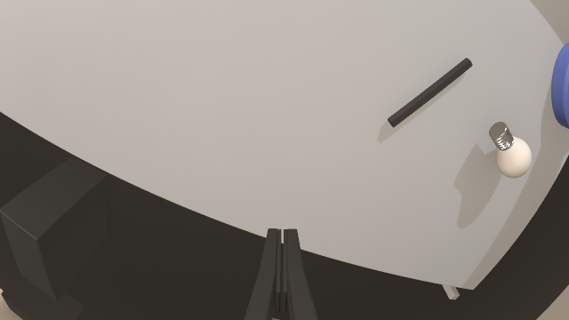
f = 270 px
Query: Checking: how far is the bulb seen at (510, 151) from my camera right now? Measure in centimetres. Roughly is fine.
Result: 15 cm.
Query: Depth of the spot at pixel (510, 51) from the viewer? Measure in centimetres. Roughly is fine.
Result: 15 cm.
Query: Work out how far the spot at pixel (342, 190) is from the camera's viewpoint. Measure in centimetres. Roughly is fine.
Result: 20 cm.
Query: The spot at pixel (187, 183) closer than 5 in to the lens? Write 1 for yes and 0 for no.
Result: 0
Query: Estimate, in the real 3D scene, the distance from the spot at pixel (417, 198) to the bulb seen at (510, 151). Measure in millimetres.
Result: 88 mm.
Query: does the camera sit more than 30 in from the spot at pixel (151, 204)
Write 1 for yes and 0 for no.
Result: 1
